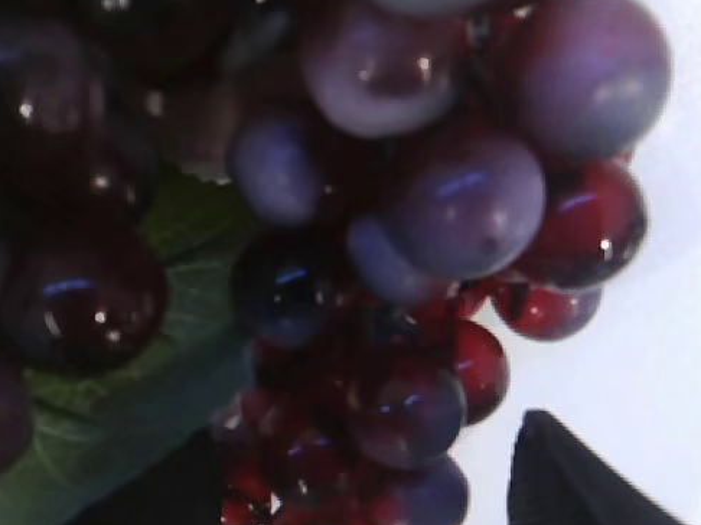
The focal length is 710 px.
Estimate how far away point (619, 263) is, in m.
0.090
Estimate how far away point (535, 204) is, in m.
0.080
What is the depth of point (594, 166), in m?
0.087
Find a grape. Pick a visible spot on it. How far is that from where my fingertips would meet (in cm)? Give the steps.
Where the fingertips would meet: pixel (362, 432), depth ≈ 12.1 cm
Grape: pixel (381, 254), depth ≈ 9.9 cm
Ahead = object depth − fingertip depth = 9.9 − 12.1 = -2.2 cm
Right of the fingertips ≈ 0.3 cm
Down from the fingertips ≈ -3.0 cm
Total distance = √(ahead² + right² + down²) = √((-2.2)² + 0.3² + (-3.0)²) = 3.7 cm
